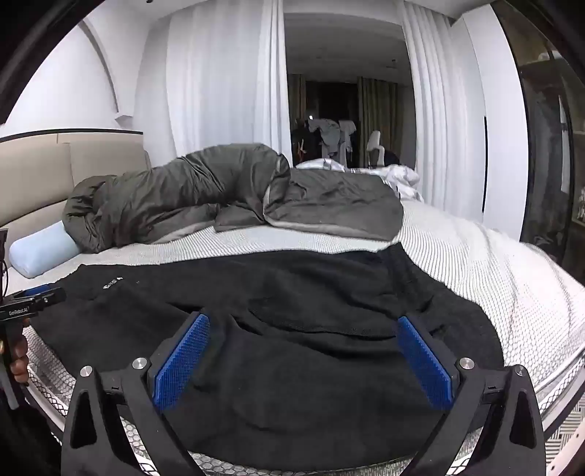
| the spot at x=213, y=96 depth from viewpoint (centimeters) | 178.9 |
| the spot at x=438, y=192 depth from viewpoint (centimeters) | 170.8 |
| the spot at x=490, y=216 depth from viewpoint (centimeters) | 137.1 |
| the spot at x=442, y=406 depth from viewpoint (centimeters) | 5.1 |
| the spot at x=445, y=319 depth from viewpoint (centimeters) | 25.6 |
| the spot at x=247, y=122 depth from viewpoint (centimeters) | 193.7 |
